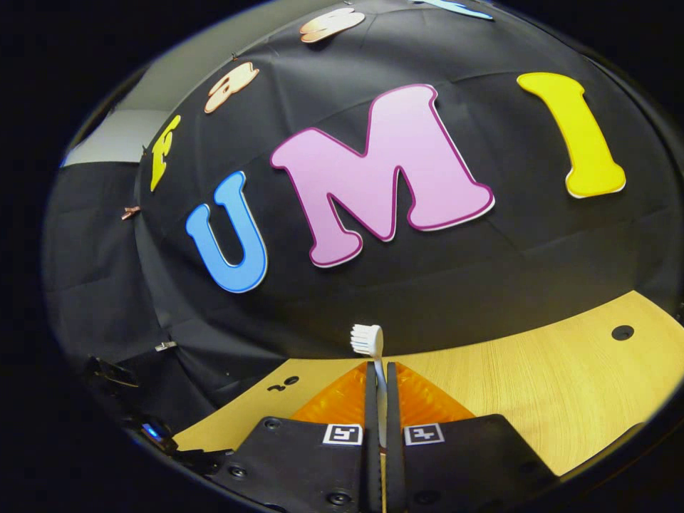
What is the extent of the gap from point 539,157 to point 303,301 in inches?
23.12

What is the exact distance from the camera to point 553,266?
273 millimetres

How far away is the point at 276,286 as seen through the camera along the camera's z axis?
552 millimetres

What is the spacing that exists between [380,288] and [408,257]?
0.313 feet

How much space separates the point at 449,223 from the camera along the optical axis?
0.336 meters

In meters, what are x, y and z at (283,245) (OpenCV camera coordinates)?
(-0.128, -0.028, 0.495)

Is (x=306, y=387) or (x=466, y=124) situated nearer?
(x=466, y=124)

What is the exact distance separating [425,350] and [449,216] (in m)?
0.354

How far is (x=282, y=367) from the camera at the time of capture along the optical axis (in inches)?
28.64

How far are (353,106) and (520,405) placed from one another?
0.647m

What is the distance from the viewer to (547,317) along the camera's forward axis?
1.008ft

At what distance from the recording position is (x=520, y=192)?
269 mm

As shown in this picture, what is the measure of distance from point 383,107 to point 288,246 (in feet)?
1.207

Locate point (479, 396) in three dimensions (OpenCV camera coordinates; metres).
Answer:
(0.217, 0.265, 0.261)

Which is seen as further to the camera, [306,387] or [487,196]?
[306,387]

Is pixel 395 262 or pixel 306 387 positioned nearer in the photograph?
pixel 395 262

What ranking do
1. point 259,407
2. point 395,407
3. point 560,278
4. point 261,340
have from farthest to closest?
point 261,340
point 259,407
point 560,278
point 395,407

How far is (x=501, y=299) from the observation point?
34.2cm

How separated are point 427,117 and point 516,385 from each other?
1.744ft

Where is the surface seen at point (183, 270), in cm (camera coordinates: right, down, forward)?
(-61.0, 5.2, 72.0)

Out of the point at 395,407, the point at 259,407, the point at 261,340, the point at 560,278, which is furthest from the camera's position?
the point at 261,340

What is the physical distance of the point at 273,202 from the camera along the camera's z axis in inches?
18.60

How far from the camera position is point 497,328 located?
0.369 m
